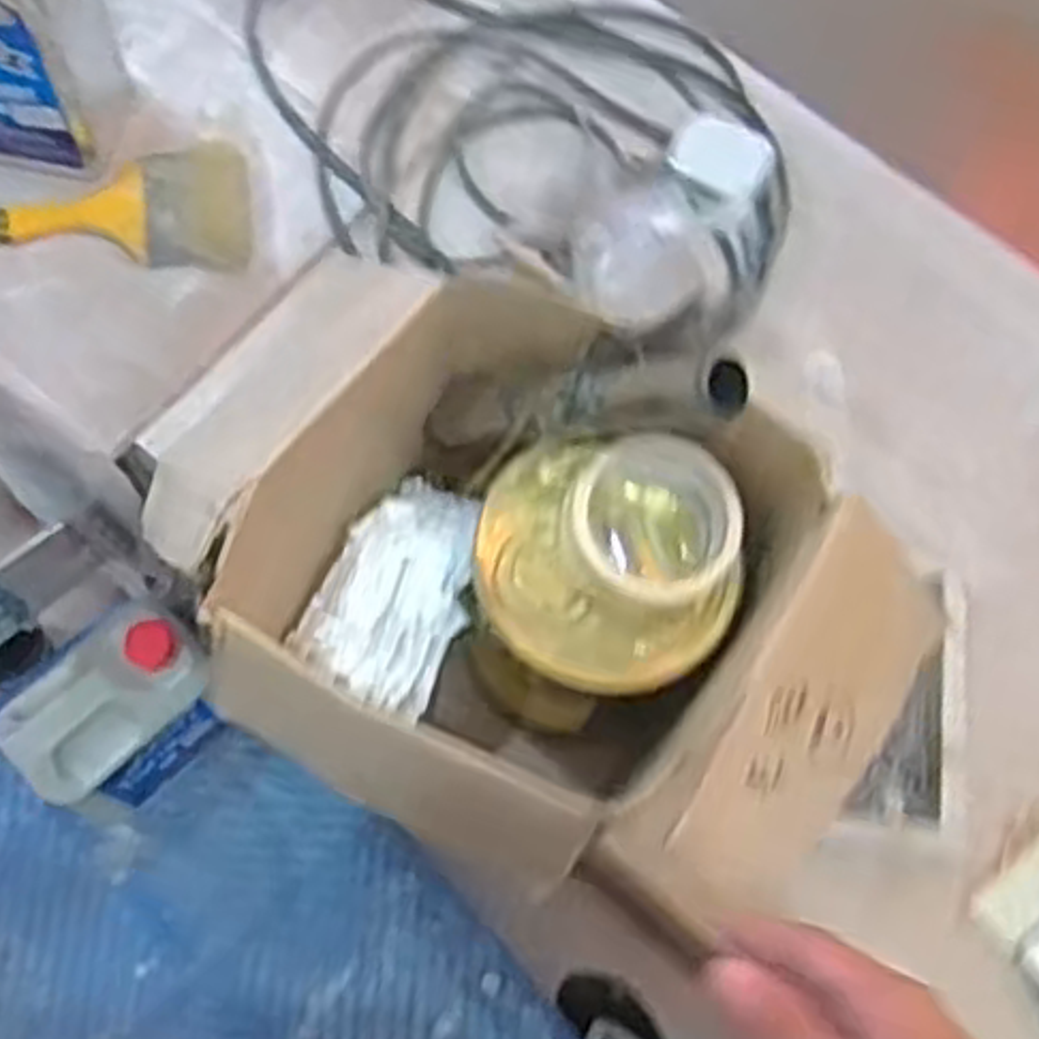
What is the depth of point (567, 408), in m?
0.764
